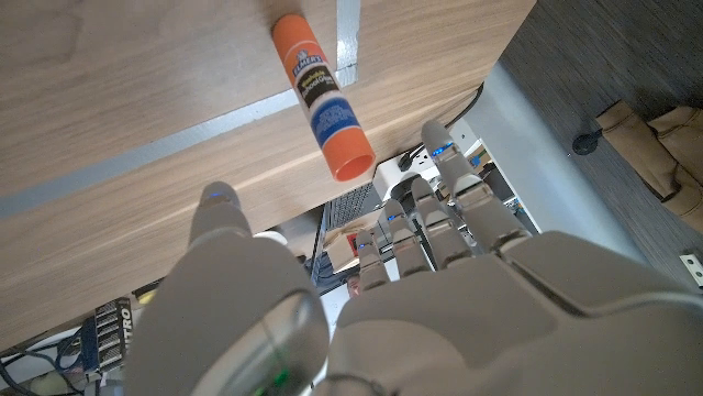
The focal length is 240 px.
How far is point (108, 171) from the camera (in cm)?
19.4
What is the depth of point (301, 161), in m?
0.310
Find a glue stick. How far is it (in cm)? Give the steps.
Pixel: (347, 152)
Edge pixels: (301, 105), (338, 88)
Size in the image = sqrt((338 - 301)**2 + (105 - 88)**2) = 41 px
Physical size ~ 2.4 cm
Distance = focal length * physical size / size in the image = 240 * 2.4 / 41 = 14.0 cm
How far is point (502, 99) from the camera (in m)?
1.395
